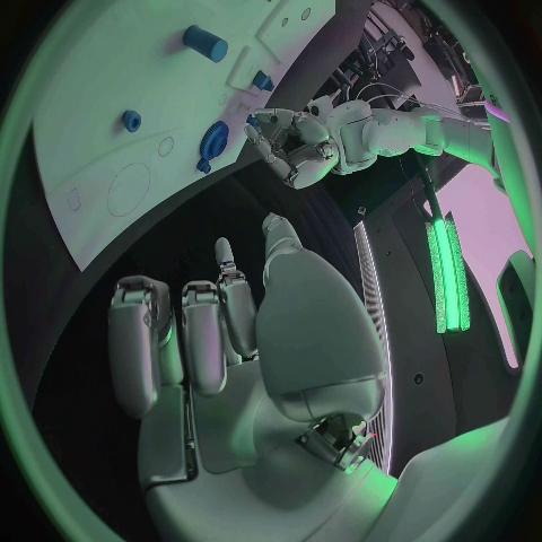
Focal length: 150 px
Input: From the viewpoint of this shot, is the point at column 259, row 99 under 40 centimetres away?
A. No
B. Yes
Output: B
